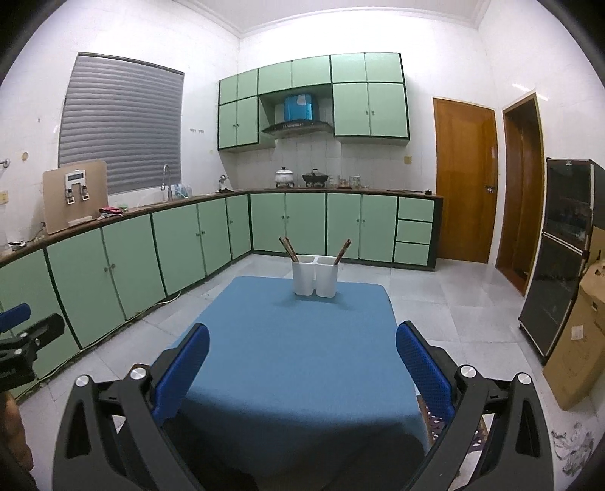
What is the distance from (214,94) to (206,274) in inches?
93.59

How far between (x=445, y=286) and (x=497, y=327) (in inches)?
28.83

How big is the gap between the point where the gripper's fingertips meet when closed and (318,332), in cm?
49.2

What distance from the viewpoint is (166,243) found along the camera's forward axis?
63.23 inches

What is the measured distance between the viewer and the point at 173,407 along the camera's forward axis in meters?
0.069

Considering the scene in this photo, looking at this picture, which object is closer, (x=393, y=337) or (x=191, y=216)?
(x=393, y=337)

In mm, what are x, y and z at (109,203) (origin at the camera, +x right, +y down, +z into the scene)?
(-1682, -474, 1457)

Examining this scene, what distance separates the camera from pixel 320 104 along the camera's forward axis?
250.4 cm

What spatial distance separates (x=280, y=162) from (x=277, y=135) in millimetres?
388

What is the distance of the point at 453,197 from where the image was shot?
232.6 centimetres

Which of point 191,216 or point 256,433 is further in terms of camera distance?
point 191,216

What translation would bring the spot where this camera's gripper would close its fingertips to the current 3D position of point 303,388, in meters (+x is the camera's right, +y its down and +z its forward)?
(0.000, 0.225, 0.284)

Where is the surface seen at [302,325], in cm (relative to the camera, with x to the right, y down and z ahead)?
(-0.1, 18.8, 62.0)

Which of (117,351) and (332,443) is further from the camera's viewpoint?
(117,351)

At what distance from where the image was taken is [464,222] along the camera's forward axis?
2.363 m

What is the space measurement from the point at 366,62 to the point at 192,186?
2.429m

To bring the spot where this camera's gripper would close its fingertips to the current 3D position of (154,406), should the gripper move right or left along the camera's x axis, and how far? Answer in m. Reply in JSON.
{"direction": "left", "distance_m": 0.056}

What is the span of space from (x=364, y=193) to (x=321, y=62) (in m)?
1.615

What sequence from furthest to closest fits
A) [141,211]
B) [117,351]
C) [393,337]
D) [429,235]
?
[429,235]
[141,211]
[117,351]
[393,337]

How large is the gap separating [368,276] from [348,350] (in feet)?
5.583

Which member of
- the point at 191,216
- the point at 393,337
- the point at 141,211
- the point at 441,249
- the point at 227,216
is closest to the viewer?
the point at 393,337

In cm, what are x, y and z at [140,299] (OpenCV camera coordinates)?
(-119.9, 31.1, 139.7)

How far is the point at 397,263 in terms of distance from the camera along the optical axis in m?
2.303

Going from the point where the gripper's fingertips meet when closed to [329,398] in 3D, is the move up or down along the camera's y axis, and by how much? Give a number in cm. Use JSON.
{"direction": "down", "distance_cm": 23.4}

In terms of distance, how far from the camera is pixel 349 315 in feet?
2.179

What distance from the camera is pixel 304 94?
2.256m

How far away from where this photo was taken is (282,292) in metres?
0.810
